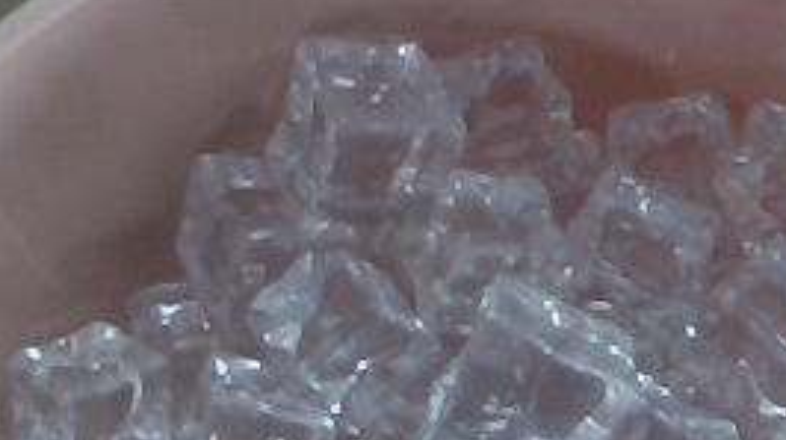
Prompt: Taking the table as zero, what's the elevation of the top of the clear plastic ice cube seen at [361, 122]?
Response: 2.2 inches

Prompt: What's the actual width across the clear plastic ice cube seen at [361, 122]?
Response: 1.1 inches

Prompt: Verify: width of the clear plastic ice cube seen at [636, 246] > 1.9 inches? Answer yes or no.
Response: no

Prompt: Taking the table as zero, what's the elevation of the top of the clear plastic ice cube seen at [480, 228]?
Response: 1.9 inches

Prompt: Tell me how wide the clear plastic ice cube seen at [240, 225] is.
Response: 0.7 inches

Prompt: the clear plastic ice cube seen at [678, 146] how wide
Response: 0.7 inches

